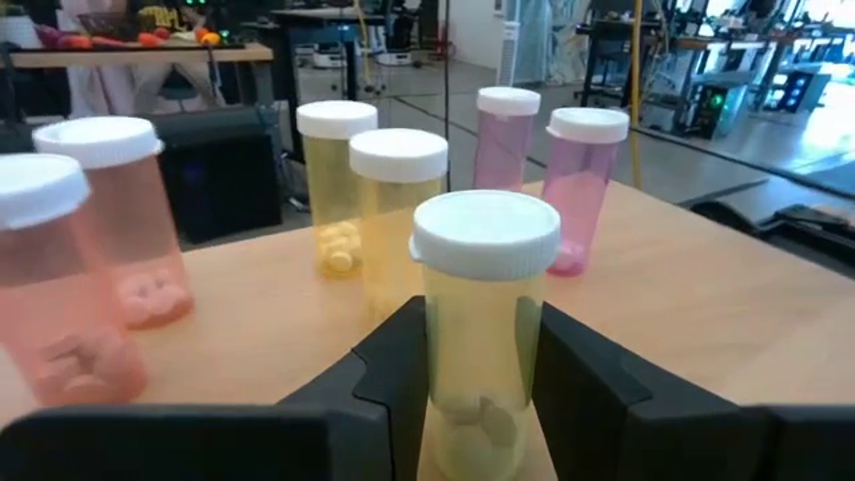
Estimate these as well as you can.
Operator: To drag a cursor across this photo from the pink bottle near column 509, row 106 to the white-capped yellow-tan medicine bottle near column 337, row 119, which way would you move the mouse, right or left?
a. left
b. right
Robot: a.
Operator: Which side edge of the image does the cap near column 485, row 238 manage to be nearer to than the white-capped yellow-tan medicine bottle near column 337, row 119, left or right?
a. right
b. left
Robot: a.
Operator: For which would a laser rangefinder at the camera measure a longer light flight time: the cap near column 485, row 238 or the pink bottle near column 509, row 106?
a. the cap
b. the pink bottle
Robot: b.
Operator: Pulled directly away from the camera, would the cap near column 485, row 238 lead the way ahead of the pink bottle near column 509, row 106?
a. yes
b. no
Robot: b.
